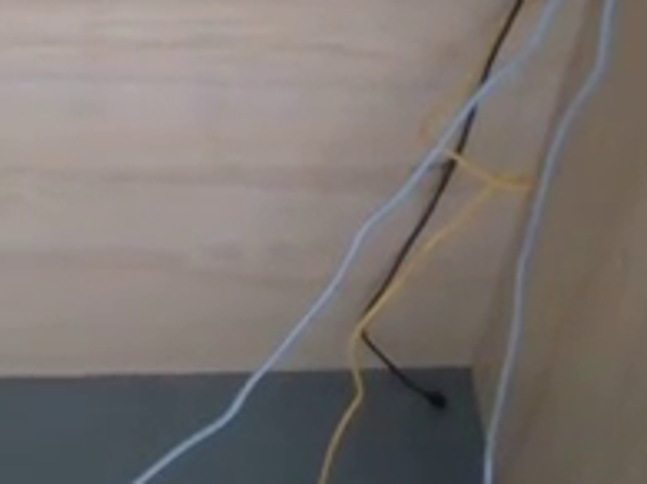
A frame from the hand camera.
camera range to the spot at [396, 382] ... 49 in
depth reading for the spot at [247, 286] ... 45 in
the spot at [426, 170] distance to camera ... 41 in
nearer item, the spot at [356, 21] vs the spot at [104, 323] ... The spot at [356, 21]
